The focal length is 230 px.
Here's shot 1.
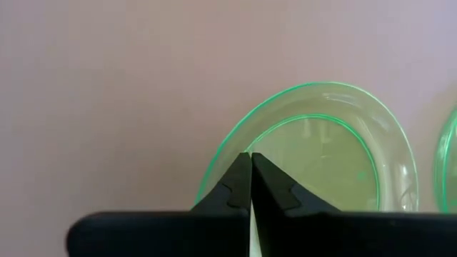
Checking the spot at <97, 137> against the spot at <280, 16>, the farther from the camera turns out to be the spot at <280, 16>.
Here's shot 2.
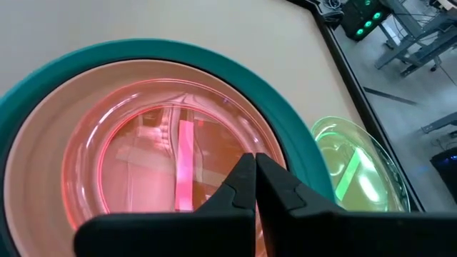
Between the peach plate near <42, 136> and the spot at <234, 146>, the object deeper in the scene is the spot at <234, 146>.
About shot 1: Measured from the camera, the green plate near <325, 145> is 141 mm away.
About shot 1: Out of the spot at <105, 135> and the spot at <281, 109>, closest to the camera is the spot at <105, 135>.
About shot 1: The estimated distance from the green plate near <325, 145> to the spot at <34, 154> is 147 mm.
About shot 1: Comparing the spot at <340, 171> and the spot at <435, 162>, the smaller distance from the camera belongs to the spot at <340, 171>.
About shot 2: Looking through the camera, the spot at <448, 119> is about 2386 mm away.
